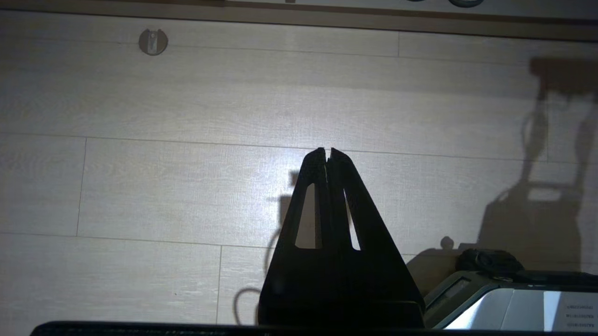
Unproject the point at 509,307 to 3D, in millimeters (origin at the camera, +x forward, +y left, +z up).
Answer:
(343, -240, -158)

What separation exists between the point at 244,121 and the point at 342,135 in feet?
0.65

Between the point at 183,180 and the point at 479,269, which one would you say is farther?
the point at 183,180

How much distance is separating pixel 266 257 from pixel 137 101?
0.41 metres

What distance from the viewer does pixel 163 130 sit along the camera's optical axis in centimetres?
60.5

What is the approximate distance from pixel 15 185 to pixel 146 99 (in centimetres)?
31.2

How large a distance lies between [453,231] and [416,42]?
1.268 ft

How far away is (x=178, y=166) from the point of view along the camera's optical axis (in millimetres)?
601

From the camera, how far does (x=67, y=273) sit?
0.59 meters

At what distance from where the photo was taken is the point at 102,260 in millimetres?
591

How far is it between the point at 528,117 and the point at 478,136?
0.11 m

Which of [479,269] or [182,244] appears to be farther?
[182,244]

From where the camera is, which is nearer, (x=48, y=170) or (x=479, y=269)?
(x=479, y=269)

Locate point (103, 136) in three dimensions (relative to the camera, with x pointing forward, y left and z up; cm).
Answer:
(60.4, 39.4, 6.7)

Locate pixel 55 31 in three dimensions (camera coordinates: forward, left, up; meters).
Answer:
(0.614, 0.497, 0.282)

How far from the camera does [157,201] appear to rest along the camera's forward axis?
0.60m

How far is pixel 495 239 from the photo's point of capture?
594 millimetres

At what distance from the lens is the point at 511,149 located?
0.60 m

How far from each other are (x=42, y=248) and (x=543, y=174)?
1.01m

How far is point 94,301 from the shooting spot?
0.59 metres

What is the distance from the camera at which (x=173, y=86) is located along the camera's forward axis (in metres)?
0.61
